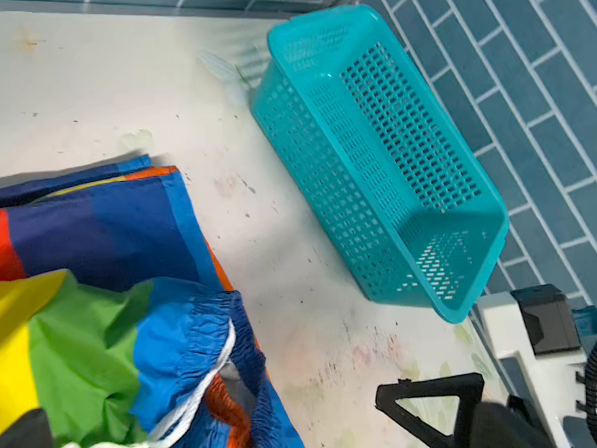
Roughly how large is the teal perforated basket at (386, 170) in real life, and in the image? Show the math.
Physical size ≈ 35.5 cm
Edges: (292, 19), (470, 307)
Size in the image = √((470 - 292)² + (307 - 19)²) = 339 px
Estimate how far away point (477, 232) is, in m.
0.579
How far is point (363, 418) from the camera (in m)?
0.465
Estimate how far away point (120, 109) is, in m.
0.443
